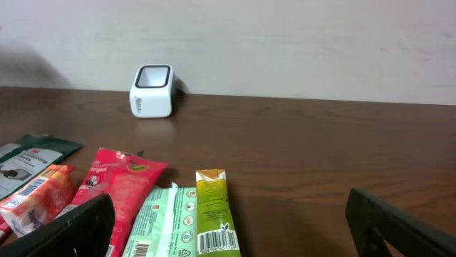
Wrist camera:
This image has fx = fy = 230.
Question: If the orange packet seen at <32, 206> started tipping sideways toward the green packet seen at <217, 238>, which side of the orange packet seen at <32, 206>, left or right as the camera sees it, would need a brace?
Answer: Right

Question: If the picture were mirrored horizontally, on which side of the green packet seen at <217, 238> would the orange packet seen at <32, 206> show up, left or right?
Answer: Right

